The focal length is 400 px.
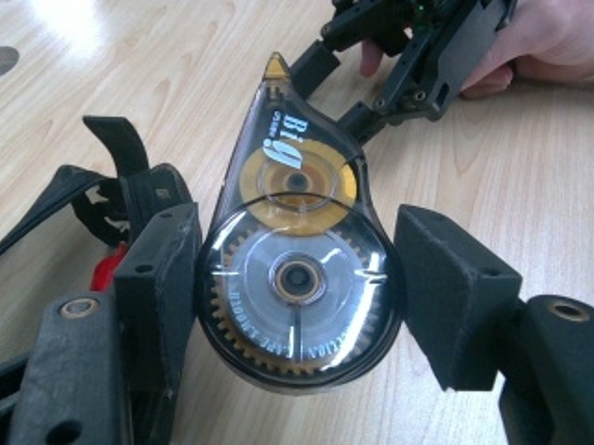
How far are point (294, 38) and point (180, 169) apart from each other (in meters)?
0.16

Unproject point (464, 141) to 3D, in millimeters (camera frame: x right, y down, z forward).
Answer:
(107, -52, 270)

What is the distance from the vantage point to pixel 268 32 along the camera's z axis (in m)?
0.34

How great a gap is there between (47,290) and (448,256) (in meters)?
0.22

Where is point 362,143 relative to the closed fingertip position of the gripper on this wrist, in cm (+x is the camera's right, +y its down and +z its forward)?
(3.9, -5.4, 12.9)

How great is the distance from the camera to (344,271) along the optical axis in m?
0.09

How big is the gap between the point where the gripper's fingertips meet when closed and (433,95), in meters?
0.14

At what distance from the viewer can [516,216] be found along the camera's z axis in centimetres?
24.0

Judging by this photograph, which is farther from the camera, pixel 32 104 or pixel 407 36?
pixel 32 104

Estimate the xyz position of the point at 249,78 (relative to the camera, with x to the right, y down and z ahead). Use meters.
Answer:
(-0.037, -0.110, 0.307)

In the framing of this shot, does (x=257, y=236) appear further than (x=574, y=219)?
No

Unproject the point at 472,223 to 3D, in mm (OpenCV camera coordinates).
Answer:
(98, 1, 237)

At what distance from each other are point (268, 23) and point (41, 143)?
0.21m

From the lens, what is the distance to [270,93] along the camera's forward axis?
0.341 ft

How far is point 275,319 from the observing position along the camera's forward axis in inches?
3.35

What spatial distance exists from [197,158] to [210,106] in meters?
0.05

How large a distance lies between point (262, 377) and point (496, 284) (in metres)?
0.05

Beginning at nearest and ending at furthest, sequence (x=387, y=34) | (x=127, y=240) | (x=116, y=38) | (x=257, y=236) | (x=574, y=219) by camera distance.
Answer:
(x=257, y=236), (x=127, y=240), (x=574, y=219), (x=387, y=34), (x=116, y=38)

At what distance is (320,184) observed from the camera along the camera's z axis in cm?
9.5

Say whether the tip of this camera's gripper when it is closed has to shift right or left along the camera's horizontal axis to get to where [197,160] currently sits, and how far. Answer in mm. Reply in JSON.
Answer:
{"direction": "left", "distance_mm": 65}

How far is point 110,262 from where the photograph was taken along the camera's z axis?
0.21 m

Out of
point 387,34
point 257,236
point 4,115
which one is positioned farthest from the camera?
point 4,115

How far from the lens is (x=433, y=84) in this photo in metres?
0.21

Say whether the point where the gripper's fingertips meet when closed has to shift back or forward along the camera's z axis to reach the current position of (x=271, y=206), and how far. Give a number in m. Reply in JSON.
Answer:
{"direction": "back", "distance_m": 0.023}

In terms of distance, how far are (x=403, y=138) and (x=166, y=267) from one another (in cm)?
23.0

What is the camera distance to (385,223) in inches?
9.29

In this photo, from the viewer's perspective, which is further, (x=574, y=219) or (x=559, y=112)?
(x=559, y=112)
